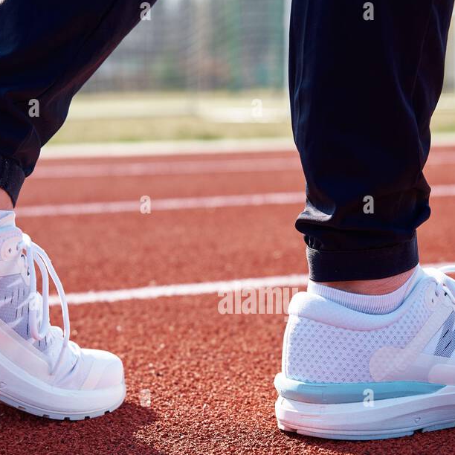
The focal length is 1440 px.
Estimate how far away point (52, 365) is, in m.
1.269
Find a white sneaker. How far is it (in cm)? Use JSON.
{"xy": [428, 364], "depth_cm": 125.3}
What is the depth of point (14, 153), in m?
1.201
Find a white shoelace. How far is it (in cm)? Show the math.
Pixel: (44, 297)
Edge pixels: (25, 233), (59, 366)
Size in pixels = √((59 - 25)² + (366 - 233)²) = 137 px
True size ≈ 12.3 cm
Distance from the camera = focal length × true size / size in pixels = 1440 × 12.3 / 137 = 129.3 cm
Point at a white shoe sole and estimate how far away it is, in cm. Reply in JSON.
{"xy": [440, 410], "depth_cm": 126.2}
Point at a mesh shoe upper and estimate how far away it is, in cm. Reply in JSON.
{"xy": [427, 343], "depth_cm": 125.5}
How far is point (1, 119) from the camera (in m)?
1.180
